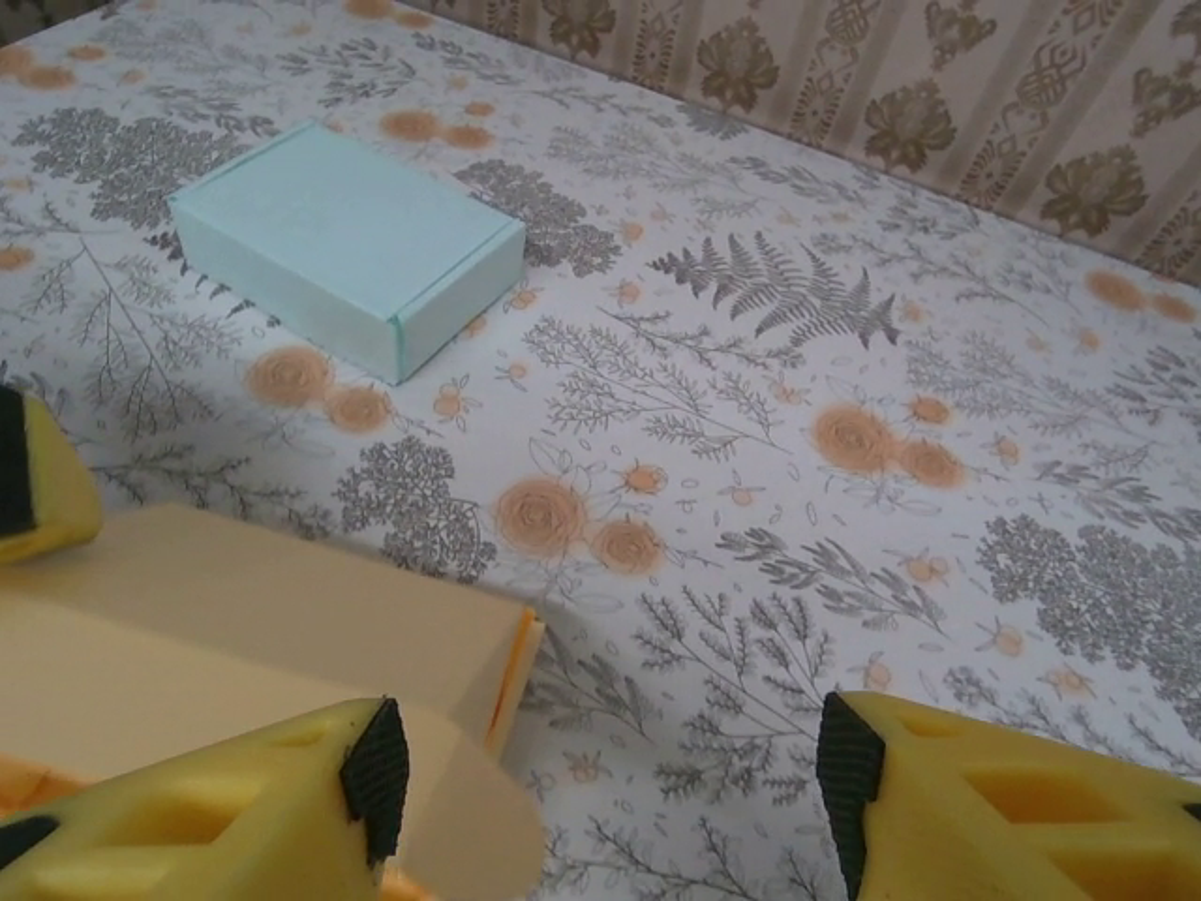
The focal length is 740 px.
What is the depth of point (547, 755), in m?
0.27
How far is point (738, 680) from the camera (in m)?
0.30
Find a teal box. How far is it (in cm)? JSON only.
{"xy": [372, 258], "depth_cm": 36.1}
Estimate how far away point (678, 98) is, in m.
0.61
